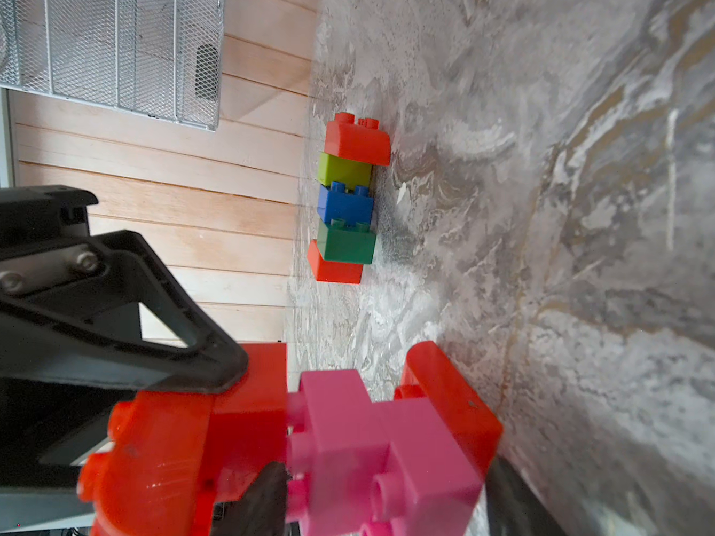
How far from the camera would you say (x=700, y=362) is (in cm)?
5.8

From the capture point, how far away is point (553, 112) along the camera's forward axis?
0.312 ft

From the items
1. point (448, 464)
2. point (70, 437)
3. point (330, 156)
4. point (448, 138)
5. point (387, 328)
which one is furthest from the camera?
point (330, 156)

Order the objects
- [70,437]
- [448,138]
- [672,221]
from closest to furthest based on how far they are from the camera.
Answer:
[672,221], [70,437], [448,138]

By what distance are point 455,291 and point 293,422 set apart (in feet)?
0.241

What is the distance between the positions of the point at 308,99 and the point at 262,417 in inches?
22.32

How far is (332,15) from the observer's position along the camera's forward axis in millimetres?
428

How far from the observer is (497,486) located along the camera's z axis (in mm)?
82

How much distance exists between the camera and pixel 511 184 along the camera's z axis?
0.360 ft

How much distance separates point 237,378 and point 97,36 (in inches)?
22.82

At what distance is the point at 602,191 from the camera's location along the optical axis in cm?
7.9

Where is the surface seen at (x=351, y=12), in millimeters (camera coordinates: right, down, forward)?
(-4, -221, 340)

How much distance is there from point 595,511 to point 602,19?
0.108 m

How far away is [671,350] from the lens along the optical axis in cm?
6.3

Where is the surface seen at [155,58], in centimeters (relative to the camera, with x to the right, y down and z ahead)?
(-26.9, -26.3, 52.0)

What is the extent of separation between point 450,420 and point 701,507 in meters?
0.058

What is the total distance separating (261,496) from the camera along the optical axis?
8.1 cm

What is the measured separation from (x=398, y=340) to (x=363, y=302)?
0.063 meters

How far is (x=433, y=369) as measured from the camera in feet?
0.421

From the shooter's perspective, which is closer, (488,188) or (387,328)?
(488,188)

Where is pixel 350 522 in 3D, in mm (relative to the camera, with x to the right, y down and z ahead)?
(-2, 64, 95)

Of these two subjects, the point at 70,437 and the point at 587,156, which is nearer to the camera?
the point at 587,156

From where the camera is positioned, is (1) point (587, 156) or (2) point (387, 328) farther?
(2) point (387, 328)
